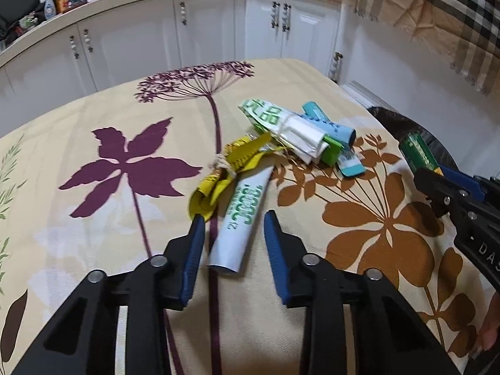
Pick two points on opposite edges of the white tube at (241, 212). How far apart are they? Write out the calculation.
Physical size ≈ 1.8 cm
Opposite edges: (228, 208), (255, 217)
Size in pixels = sqrt((255 - 228)^2 + (217 - 208)^2) = 28 px
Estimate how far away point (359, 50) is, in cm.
46.6
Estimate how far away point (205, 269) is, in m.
0.12
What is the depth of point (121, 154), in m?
0.18
